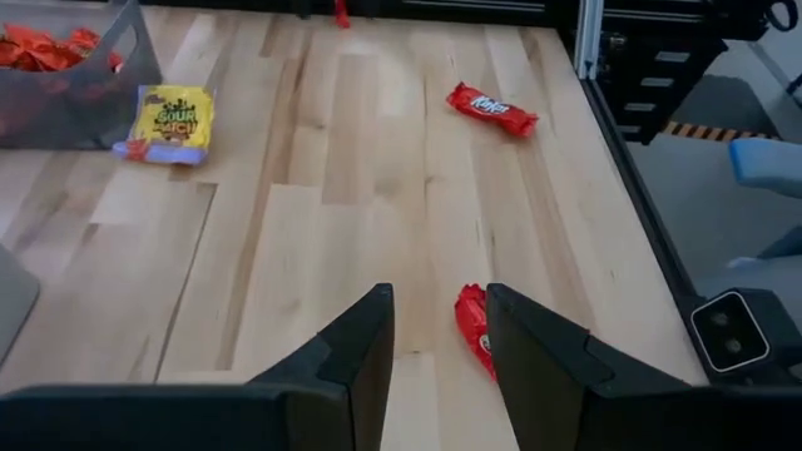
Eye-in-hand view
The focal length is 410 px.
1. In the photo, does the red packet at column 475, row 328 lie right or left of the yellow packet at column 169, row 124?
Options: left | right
right
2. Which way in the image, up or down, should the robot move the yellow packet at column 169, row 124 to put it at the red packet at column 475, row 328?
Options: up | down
down
